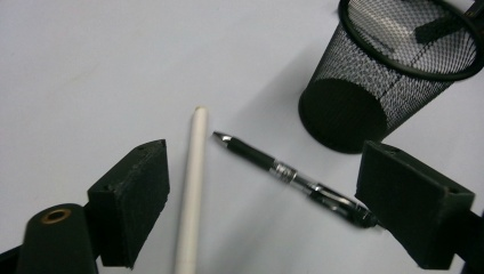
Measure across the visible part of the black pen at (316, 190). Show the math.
Physical span ≈ 14.0 cm
Endpoints: (215, 131), (375, 225)
Span in the image = √((375 - 215)² + (225 - 131)²) = 186 px
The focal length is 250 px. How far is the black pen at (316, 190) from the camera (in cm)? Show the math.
Distance from the camera = focal length × physical span / span in the image = 250 × 14.0 / 186 = 18.8 cm
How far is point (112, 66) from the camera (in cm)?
23.7
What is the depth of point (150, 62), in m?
0.244
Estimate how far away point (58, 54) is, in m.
0.238
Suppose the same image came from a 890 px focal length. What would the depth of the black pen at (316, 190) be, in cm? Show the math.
Distance from the camera = focal length × physical span / span in the image = 890 × 14.0 / 186 = 67.0 cm
